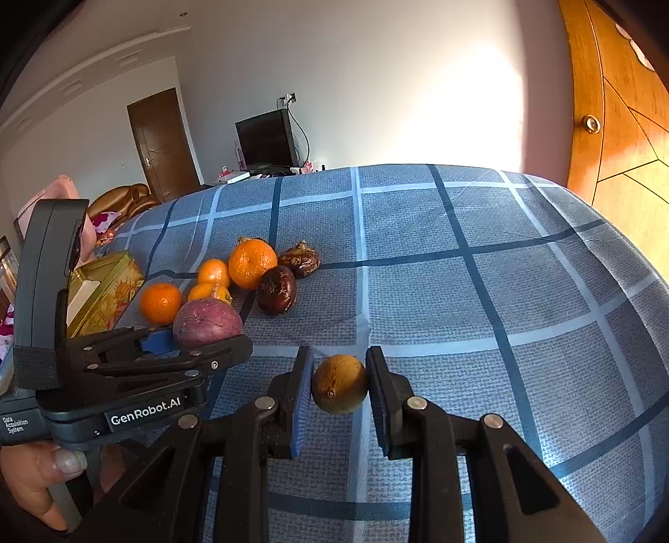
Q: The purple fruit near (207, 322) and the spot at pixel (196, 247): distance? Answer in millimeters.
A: 220 mm
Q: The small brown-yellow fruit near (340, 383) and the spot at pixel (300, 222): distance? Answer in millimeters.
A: 234 mm
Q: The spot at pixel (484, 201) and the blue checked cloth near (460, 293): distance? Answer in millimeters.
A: 141 mm
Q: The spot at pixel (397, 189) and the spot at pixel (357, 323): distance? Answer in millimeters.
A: 182 mm
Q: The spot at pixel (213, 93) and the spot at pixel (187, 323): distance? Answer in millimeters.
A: 3278 mm
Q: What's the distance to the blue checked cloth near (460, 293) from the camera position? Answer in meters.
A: 0.197 m
